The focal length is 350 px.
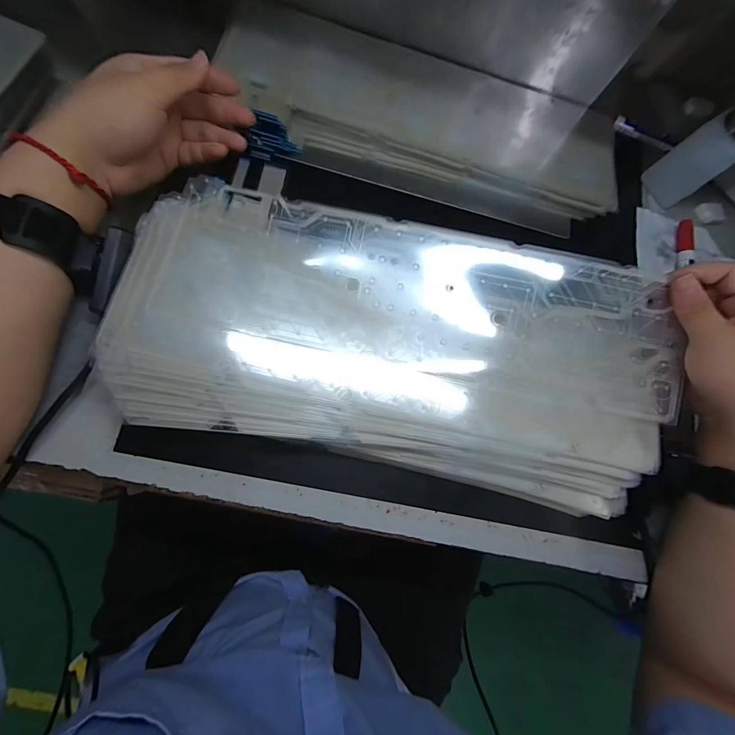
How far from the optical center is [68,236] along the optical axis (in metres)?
0.252

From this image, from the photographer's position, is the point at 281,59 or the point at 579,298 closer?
the point at 579,298

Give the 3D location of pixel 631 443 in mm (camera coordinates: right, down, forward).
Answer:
(220, 63, 289)

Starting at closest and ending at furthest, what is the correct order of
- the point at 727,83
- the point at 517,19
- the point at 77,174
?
1. the point at 77,174
2. the point at 517,19
3. the point at 727,83

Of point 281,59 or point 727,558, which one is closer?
point 727,558

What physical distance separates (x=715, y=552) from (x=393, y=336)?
30.2 centimetres

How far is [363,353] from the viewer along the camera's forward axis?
0.897ft

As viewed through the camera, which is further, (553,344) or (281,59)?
(281,59)

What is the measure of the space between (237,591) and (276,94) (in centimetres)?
54.1

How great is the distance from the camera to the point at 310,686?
0.263 metres

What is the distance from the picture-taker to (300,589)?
1.351ft

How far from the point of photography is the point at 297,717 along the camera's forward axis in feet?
0.822

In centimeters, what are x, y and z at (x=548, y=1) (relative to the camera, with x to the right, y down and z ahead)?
(17.3, -35.0, 33.1)

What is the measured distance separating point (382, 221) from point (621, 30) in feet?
1.061

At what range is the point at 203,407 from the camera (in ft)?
0.834

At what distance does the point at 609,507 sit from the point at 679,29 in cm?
62.0

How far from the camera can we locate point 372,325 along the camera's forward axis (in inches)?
10.96

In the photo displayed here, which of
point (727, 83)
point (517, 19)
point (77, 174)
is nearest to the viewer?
point (77, 174)

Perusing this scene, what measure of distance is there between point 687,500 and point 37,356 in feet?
1.741

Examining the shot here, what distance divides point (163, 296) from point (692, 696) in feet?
1.671

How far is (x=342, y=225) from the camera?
287 mm

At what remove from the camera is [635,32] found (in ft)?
1.120

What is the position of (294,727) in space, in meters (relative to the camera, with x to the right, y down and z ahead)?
(-0.052, 0.255, 0.245)
